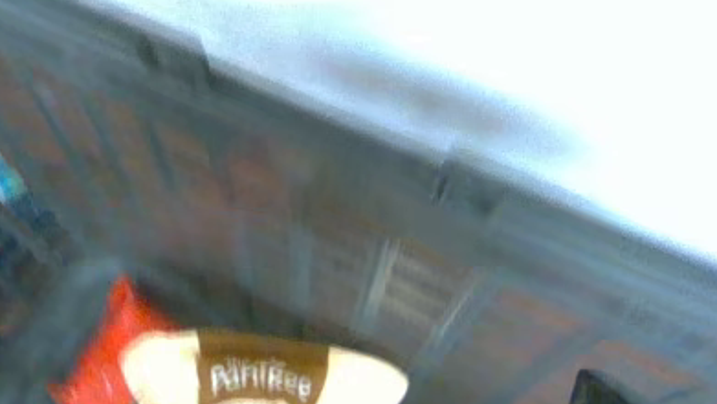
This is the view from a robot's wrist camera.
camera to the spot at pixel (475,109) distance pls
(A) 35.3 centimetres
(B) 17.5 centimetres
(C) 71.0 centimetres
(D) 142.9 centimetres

A

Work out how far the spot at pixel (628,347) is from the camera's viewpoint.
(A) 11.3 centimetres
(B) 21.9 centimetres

B

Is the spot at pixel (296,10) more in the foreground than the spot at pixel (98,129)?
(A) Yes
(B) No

B

